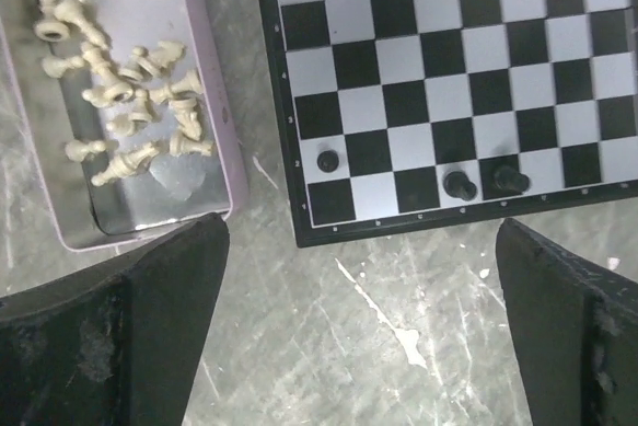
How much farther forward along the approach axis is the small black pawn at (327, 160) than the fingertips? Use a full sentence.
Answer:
Along the tool axis, the small black pawn at (327, 160) sits beyond the tool tip by 13.7 cm.
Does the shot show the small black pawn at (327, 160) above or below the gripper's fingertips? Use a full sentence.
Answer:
In the shot, the small black pawn at (327, 160) is above the gripper's fingertips.
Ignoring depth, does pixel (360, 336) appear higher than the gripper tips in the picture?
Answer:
No.
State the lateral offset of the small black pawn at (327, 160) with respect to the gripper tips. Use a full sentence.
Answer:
The horizontal offset in the image from the tool tip to the small black pawn at (327, 160) is 3.3 cm to the left.
